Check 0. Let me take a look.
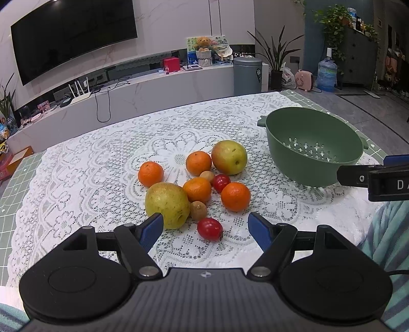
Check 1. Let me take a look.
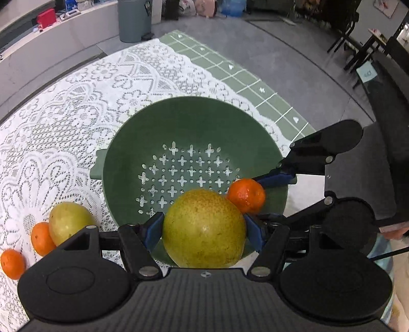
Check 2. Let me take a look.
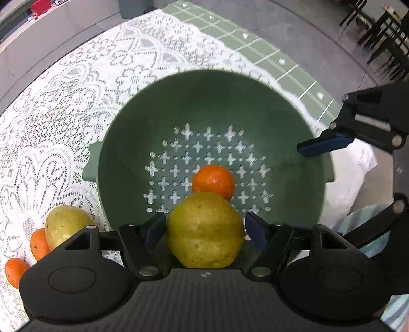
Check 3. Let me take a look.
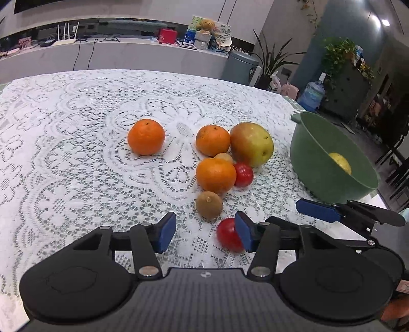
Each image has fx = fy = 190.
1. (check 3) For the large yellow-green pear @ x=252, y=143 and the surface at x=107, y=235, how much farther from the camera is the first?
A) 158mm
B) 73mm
A
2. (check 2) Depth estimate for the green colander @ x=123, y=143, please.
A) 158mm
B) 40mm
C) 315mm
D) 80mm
A
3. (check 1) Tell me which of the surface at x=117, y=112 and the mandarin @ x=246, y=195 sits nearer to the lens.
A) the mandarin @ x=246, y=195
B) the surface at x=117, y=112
A
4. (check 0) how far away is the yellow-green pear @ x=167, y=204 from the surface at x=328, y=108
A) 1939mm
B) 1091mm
A
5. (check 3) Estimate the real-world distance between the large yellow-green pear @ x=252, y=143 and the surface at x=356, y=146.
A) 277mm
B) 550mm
A
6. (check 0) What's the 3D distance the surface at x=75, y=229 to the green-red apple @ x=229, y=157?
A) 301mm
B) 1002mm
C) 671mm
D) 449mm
A
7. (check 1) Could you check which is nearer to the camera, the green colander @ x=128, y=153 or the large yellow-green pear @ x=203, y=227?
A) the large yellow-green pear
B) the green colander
A
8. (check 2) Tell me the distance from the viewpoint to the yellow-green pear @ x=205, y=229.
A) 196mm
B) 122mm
B
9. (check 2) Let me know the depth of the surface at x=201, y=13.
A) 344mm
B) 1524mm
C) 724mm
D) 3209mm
A
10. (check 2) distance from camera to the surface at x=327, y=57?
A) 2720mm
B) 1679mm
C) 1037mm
C
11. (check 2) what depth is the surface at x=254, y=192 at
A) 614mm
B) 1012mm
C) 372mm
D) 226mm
D
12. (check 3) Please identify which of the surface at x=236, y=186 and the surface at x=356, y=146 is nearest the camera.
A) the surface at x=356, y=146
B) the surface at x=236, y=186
B
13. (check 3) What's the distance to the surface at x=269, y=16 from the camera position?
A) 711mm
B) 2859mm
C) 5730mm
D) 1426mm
D
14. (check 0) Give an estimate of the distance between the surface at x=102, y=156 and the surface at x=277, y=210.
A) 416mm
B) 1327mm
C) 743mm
A
